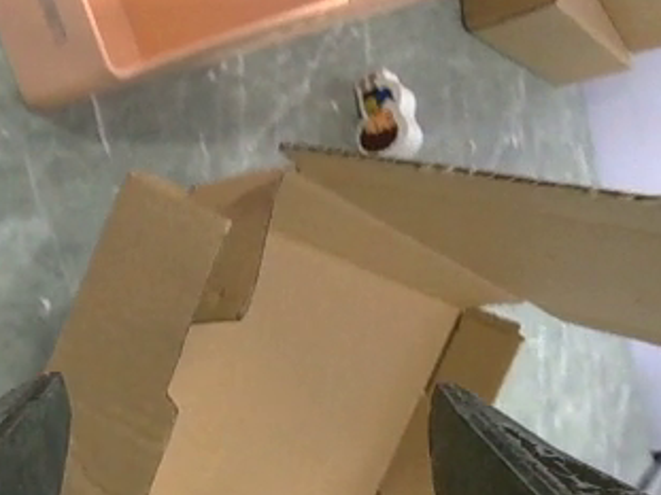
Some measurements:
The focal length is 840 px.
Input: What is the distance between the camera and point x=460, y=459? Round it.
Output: About 5 inches.
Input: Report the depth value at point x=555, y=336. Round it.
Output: 25 inches from the camera.
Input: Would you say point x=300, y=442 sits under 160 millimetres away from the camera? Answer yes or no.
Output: no
